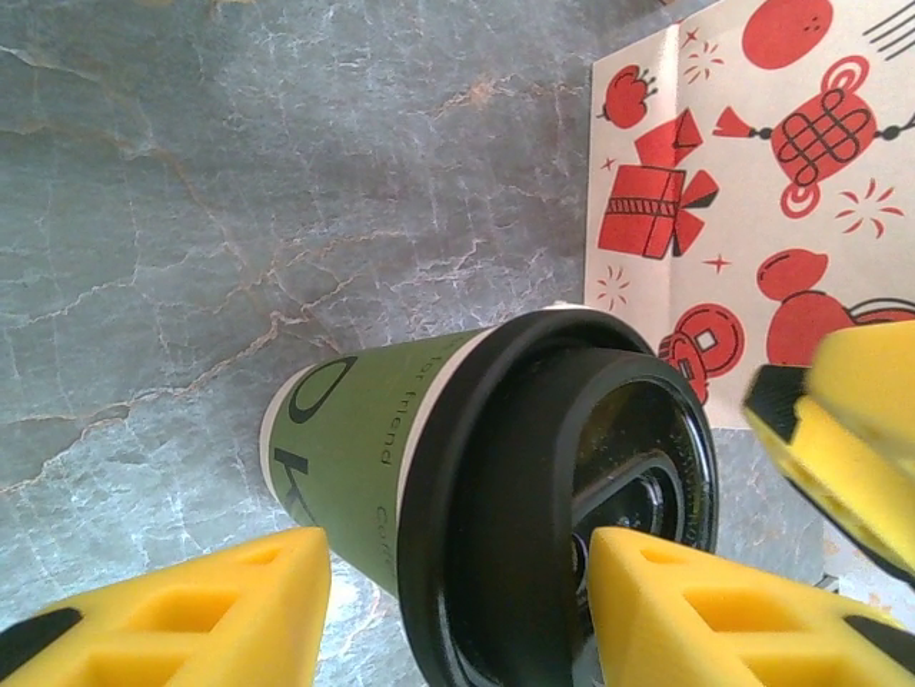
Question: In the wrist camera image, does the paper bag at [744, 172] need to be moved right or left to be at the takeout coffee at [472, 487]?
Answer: Left

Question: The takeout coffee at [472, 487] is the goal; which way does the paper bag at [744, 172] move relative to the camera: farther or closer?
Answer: Closer

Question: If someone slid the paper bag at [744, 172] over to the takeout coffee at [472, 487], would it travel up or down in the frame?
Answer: Down

